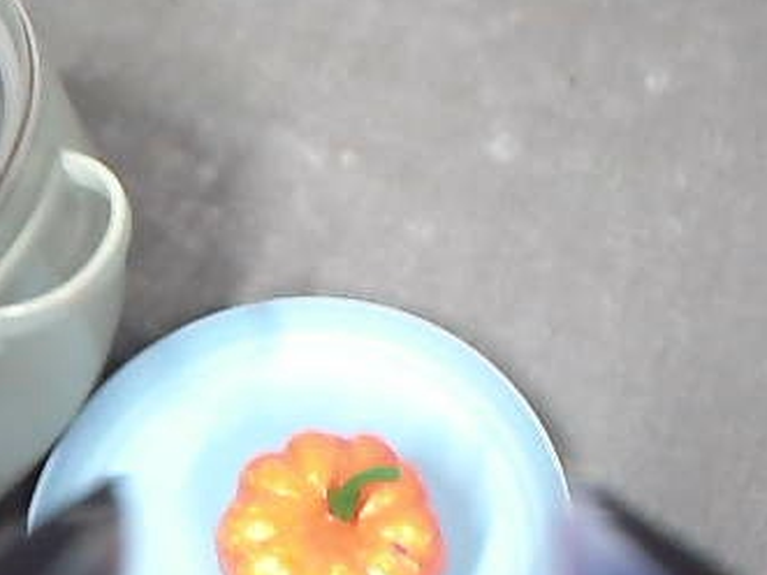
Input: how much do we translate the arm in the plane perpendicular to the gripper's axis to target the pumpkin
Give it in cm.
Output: 0.4 cm to the left, 12.6 cm down
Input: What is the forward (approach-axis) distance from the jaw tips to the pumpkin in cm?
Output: Around 17.1 cm
